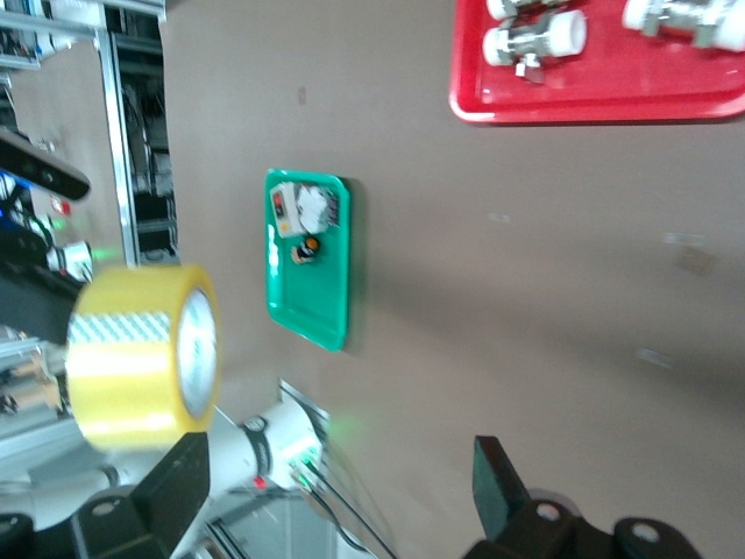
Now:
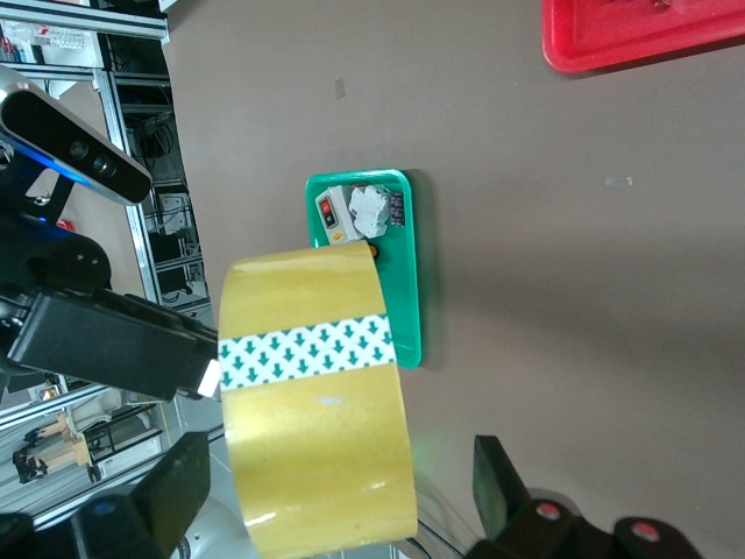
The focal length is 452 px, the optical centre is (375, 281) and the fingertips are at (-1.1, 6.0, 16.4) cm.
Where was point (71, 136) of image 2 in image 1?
[22, 158]
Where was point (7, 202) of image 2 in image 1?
out of view
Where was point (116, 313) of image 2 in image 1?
[36, 287]
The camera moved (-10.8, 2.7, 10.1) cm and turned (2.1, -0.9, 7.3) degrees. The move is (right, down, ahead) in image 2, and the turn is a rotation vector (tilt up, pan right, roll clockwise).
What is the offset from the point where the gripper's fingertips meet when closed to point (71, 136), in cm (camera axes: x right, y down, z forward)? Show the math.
In image 1: (22, 158)
Lens distortion: small
With the camera's turn undone = (22, 158) rotated by (-2.1, 0.9, -7.3) degrees = (24, 221)
Disparity in y = 221 - 136 = 85 px
Pixels from centre = 221 - 281 = -60 px
Depth = (focal length × move down - pixels from centre × move ahead) / disparity = (452 × 2.7 - (-60) × 10.1) / 85 = (1220.4 - (-606)) / 85 = 1826.4 / 85 = 21.5 cm
Right of the camera ≈ -14.6 cm
Down from the camera ≈ -7.0 cm
Offset = (right, down, depth) - fingertips = (-14.6, -7.0, 21.5) - (-1.1, 6.0, 16.4) = (-13.5, -13.0, 5.1) cm
Between the fingers? no
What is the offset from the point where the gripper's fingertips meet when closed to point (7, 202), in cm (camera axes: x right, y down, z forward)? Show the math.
In image 1: out of view, so can't triangulate
Depth by eye ≈ 22.1 cm
Right of the camera ≈ -18.2 cm
Down from the camera ≈ -3.9 cm
Offset = (right, down, depth) - fingertips = (-18.2, -3.9, 22.1) - (-1.1, 6.0, 16.4) = (-17.1, -9.9, 5.7) cm
Between the fingers? no
